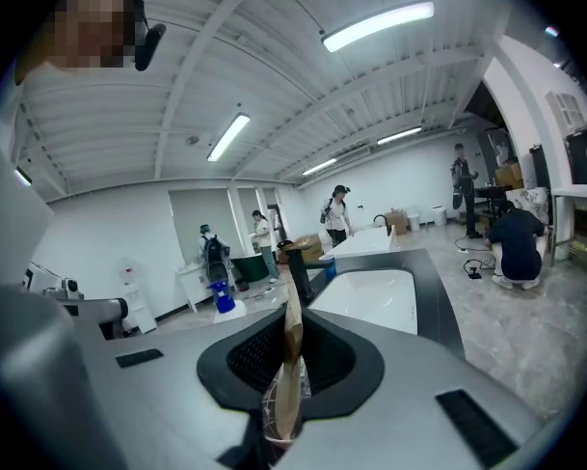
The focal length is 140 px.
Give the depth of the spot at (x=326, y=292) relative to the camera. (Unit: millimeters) 488 millimeters
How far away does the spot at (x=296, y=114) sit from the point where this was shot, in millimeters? 2164 millimeters
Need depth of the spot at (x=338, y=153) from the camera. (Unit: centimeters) 415.5 centimeters
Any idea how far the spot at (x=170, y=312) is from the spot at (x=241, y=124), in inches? 139.6 inches
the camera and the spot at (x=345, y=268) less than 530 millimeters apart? no
